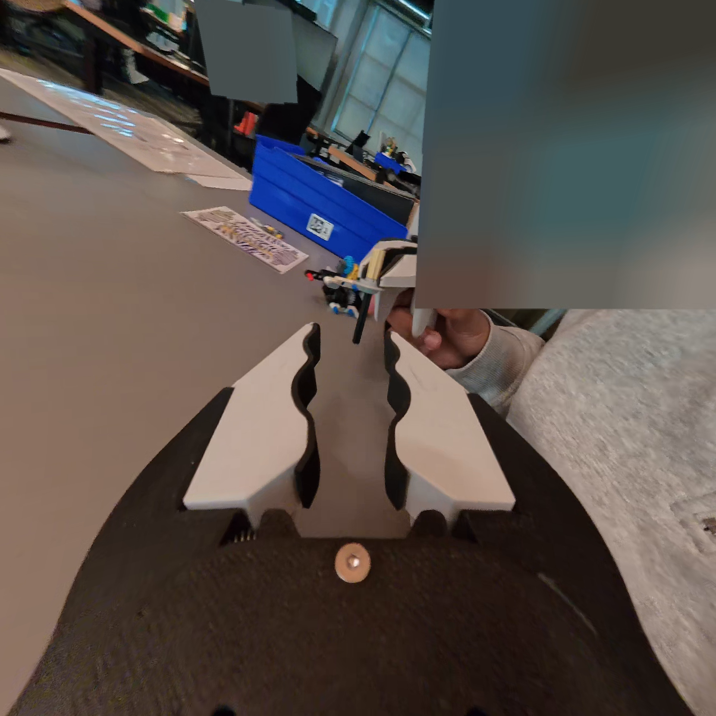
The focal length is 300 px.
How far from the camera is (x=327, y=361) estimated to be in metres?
0.29

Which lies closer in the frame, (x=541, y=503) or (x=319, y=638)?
(x=319, y=638)

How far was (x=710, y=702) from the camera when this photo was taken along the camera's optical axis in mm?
119

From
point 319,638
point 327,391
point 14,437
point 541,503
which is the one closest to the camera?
point 319,638

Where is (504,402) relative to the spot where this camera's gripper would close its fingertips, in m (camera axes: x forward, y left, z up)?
(0.145, -0.145, -0.059)

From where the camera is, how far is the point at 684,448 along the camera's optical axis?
0.16m

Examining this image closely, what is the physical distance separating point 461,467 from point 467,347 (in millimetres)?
221

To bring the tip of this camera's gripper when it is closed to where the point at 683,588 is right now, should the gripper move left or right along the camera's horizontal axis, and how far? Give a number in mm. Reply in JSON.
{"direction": "right", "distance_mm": 151}

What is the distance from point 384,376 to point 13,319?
0.909 feet

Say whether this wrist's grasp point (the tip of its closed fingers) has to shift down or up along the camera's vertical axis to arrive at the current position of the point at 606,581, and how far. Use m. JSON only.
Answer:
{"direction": "down", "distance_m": 0.053}

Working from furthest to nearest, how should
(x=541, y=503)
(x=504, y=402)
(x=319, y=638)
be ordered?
1. (x=504, y=402)
2. (x=541, y=503)
3. (x=319, y=638)

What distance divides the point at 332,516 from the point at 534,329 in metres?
4.05

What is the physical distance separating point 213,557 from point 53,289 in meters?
0.25

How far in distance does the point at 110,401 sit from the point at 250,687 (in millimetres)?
180

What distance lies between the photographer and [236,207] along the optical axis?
48.5 centimetres

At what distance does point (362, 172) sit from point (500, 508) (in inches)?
72.90

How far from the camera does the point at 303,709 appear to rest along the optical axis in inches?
1.44

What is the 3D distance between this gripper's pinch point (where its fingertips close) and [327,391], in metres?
0.12

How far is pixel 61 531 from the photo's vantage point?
0.12 m

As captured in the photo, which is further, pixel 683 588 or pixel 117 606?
pixel 683 588

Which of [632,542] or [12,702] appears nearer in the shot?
[12,702]

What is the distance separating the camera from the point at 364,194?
527 mm

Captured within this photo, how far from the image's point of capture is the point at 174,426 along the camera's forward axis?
175mm

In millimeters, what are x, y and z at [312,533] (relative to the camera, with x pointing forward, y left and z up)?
(168, 25, -98)

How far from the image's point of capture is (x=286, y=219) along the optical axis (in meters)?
0.53

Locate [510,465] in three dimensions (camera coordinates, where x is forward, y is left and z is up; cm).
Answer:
(7.1, -3.6, -2.5)

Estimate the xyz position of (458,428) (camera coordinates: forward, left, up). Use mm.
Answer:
(80, -27, -19)
